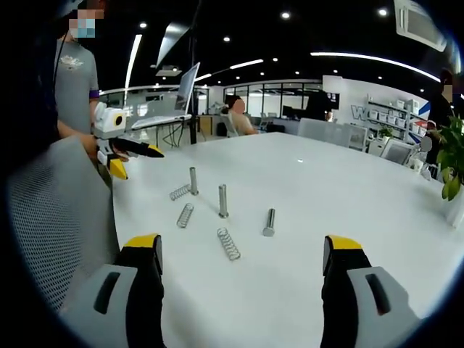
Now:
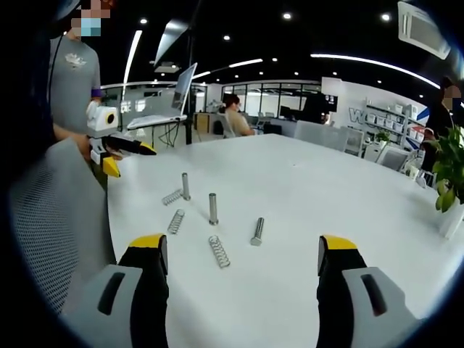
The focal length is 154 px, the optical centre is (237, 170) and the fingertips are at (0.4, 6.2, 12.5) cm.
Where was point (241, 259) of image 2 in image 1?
[252, 251]
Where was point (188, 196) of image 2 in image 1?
[196, 191]
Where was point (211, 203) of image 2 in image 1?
[221, 196]
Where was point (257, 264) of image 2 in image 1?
[270, 255]
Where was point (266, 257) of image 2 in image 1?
[277, 248]
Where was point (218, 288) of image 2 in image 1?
[229, 281]
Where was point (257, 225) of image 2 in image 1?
[268, 216]
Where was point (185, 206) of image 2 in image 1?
[193, 200]
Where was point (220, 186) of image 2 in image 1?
[227, 181]
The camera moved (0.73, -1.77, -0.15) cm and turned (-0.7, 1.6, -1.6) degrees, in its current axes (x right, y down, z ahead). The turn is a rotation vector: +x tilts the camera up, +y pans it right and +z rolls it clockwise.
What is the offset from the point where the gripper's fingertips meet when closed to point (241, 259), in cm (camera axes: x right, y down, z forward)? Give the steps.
Match in image 1: (252, 251)
Lens distortion: too large to triangulate
Estimated depth ≈ 18.8 cm
Right of the camera ≈ 0.5 cm
Down from the camera ≈ 12.4 cm
Offset = (right, down, depth) - fingertips = (0.5, 12.4, 18.8) - (0.4, 6.2, 12.5) = (0.1, 6.2, 6.3) cm
Would closing now pinch that exact spot? no
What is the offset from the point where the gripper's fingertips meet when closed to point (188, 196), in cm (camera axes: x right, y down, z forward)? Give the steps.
Match in image 1: (196, 191)
Lens distortion: small
Corrected for the turn = (196, 191) rotated by (0.7, -1.6, 1.6) degrees = (191, 188)
Disparity in y = 188 - 196 = -8 px, too small to triangulate
Estimated depth ≈ 31.8 cm
Right of the camera ≈ -10.6 cm
Down from the camera ≈ 5.7 cm
Offset = (right, down, depth) - fingertips = (-10.6, 5.7, 31.8) - (0.4, 6.2, 12.5) = (-11.0, -0.5, 19.3) cm
Would closing now pinch that exact spot? no
